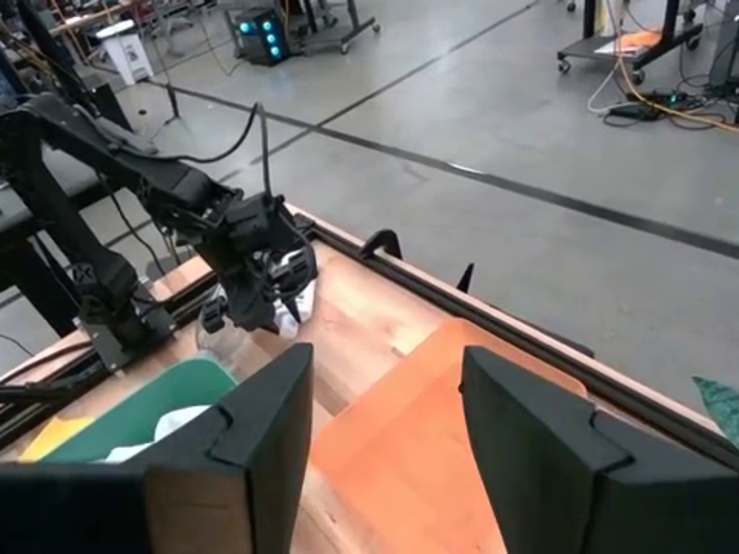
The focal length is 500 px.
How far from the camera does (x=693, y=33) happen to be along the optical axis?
3.17 m

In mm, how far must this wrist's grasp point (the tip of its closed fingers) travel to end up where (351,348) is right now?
625

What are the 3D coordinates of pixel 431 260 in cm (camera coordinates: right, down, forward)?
(27.4, -7.2, 225.5)

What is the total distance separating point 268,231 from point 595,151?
2492 mm

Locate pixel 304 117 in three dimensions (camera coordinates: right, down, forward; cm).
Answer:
(-51.5, -124.6, 391.4)

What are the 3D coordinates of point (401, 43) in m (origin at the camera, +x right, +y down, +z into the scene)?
(0.295, -2.208, 4.776)

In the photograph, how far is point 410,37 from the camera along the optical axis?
486.6 centimetres

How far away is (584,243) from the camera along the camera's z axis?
2129mm

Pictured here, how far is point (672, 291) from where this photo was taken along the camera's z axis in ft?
6.01

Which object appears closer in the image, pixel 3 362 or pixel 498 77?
pixel 3 362

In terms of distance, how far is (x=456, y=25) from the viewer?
4819mm

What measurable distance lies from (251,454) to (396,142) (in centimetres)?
331.6

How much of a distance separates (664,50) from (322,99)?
2.41 metres

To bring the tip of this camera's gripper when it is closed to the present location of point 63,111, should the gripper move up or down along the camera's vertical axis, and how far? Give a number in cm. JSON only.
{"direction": "up", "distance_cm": 21.5}

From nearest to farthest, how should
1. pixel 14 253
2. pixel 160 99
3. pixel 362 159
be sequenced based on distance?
pixel 14 253
pixel 362 159
pixel 160 99

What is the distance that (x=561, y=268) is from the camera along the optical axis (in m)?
2.04

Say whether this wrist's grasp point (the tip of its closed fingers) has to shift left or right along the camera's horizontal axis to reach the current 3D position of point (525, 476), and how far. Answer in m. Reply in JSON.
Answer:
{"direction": "right", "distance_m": 0.019}

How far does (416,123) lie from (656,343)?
2204mm

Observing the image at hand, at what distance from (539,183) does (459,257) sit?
0.67 metres

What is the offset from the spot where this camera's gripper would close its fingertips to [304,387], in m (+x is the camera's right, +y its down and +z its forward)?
(-0.016, 0.001, -0.020)

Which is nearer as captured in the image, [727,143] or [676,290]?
[676,290]

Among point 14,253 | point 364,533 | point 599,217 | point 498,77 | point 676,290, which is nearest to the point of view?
point 364,533

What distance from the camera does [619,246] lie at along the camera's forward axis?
2067 millimetres

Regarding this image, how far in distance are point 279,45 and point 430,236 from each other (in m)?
3.91

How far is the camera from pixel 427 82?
12.805ft

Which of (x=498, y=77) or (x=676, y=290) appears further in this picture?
(x=498, y=77)

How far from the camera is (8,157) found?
23.07 inches
